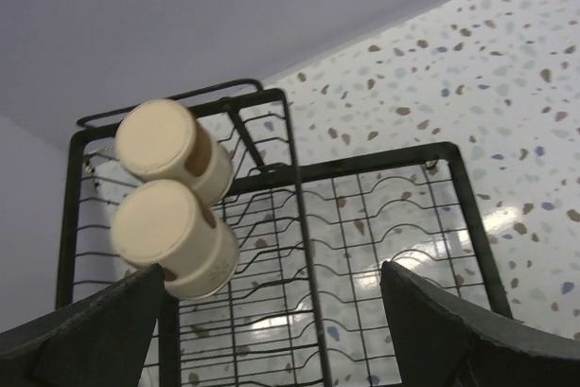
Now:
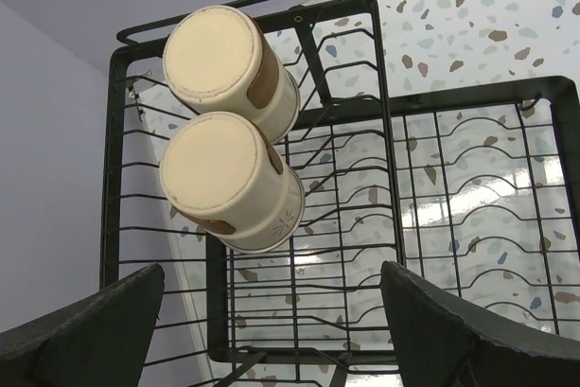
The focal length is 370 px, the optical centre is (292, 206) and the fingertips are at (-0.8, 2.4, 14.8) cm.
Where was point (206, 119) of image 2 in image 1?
[151, 186]
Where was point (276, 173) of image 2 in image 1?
[210, 227]
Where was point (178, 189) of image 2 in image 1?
[126, 243]
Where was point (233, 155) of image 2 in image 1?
[173, 213]
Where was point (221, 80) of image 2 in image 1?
[163, 156]
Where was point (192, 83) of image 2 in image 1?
[139, 159]
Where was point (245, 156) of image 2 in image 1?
[182, 213]
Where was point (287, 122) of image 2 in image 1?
[222, 187]
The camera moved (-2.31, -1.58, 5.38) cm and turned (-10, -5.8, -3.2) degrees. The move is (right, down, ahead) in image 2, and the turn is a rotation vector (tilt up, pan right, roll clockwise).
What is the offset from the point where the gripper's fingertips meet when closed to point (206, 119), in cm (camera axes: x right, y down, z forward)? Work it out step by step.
Match in image 1: (151, 186)
Lens distortion: small, but the parallax is too slight for a reliable depth
Estimated depth ≈ 21.7 cm
Right of the camera = (x − centre x) × depth ÷ focal length = (206 − 292) × 21.7 ÷ 370 = -5.0 cm
Down from the camera = (y − centre y) × depth ÷ focal length = (119 − 206) × 21.7 ÷ 370 = -5.1 cm
From the fingertips = (right, down, depth) − fingertips = (-5.0, -5.1, 21.7) − (-0.8, 2.4, 14.8) = (-4.2, -7.5, 6.9) cm
Would closing now pinch that exact spot? no
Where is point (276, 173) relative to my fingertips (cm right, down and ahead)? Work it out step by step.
Match in image 1: (210, 227)
Lens distortion: small
With the camera's turn undone = (210, 227) rotated by (10, 5.8, 3.2) degrees = (249, 159)
Shift in x = 249 − 276 = -27 px
Pixels from centre = 249 − 292 = -43 px
Depth = (focal length × move right − pixels from centre × move ahead) ÷ shift = (370 × (-2.31) − (-43) × 5.38) ÷ (-27) = (-854.7 − (-231.34)) ÷ (-27) = -623.36 ÷ (-27) = 23.1 cm
Right of the camera = (x − centre x) × depth ÷ focal length = (276 − 292) × 23.1 ÷ 370 = -1.0 cm
Down from the camera = (y − centre y) × depth ÷ focal length = (173 − 206) × 23.1 ÷ 370 = -2.1 cm
From the fingertips = (right, down, depth) − fingertips = (-1.0, -2.1, 23.1) − (-0.8, 2.4, 14.8) = (-0.2, -4.5, 8.3) cm
Would closing now pinch that exact spot? no
